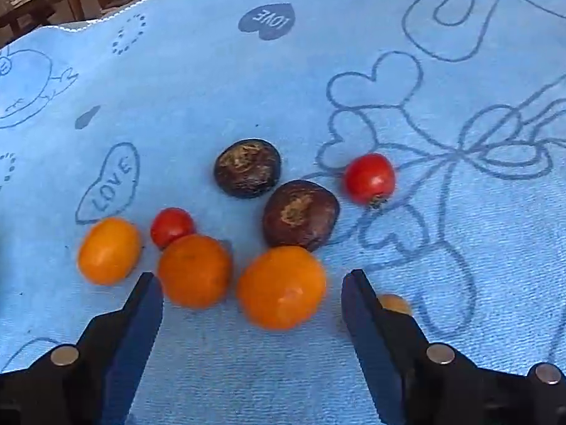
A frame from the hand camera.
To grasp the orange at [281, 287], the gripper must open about 4 cm.
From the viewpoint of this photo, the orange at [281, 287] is 16 cm away.
